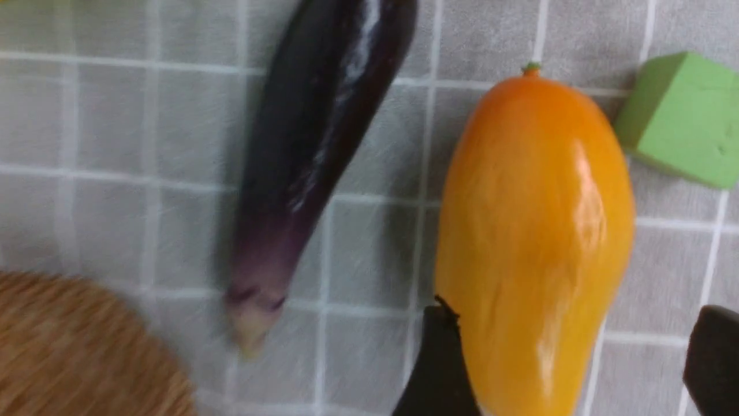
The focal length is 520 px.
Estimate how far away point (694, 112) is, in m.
0.157
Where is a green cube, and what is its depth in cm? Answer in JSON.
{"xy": [682, 116], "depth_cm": 15.8}
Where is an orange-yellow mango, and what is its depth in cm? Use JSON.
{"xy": [537, 230], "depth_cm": 14.6}
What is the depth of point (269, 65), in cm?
19.7
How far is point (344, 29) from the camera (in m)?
0.163
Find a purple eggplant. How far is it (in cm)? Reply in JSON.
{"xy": [317, 145], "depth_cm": 17.4}
